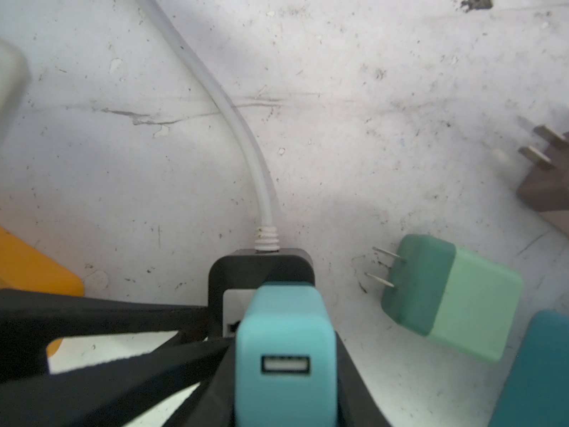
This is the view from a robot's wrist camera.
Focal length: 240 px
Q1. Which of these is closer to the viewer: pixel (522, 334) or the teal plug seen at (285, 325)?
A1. the teal plug seen at (285, 325)

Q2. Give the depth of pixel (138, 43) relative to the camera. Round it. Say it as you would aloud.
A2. six inches

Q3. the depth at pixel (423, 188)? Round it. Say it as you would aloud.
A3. five inches

